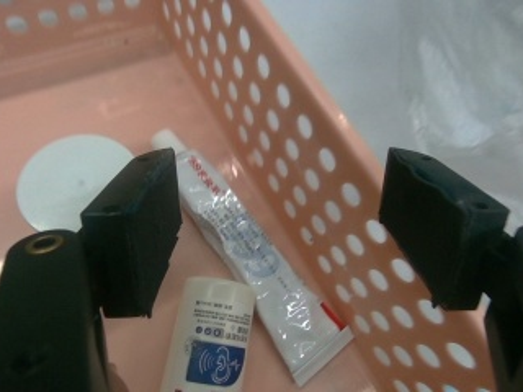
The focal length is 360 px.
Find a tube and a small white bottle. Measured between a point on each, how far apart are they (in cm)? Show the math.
Tube: pixel (252, 252), depth ≈ 16.0 cm
Small white bottle: pixel (211, 343), depth ≈ 12.9 cm
Gap in the image plane ≈ 3.2 cm
Depth gap = 16.0 − 12.9 = 3.1 cm
Straight-line distance = √(gap in the image plane² + depth gap²) = √(3.2² + 3.1²) = 4.5 cm
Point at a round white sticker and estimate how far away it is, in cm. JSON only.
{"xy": [71, 178], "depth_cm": 12.1}
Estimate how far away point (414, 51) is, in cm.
24.8
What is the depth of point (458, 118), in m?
0.23
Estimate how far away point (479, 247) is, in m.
0.07
